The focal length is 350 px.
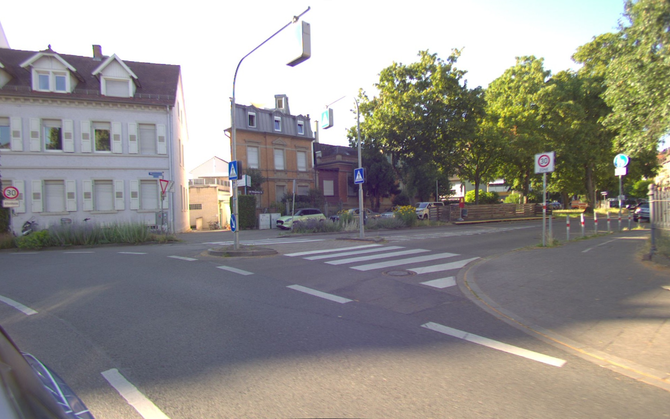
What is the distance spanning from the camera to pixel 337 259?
9.61 m

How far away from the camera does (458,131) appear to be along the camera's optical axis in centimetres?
2093

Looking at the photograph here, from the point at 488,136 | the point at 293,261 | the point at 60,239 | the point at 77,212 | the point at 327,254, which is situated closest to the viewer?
the point at 293,261

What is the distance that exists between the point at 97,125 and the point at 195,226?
20.8 meters

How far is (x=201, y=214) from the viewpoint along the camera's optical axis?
47.2 metres

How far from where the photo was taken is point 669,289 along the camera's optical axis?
5.38 meters

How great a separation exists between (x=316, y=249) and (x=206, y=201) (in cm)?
3865

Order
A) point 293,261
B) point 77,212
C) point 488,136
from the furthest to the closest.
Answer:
point 488,136 > point 77,212 > point 293,261

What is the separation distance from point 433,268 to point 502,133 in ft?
72.7

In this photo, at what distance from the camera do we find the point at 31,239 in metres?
15.2

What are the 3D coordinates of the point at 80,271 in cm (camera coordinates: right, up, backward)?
(-622, -152, -868)

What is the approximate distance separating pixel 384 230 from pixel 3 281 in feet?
56.0

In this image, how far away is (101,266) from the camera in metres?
9.35

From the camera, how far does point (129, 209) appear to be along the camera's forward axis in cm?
2237

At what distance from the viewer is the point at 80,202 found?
21.5m

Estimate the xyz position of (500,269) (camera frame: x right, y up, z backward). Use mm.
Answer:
(4035, -1388, -8215)

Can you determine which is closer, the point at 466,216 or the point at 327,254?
the point at 327,254

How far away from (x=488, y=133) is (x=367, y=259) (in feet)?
68.1

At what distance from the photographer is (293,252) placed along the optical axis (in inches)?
446

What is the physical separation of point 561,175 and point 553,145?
497 inches

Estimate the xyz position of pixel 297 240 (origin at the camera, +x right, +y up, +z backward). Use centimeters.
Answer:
(-154, -146, -1640)

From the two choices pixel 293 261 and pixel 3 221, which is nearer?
pixel 293 261

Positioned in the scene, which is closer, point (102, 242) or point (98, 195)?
point (102, 242)
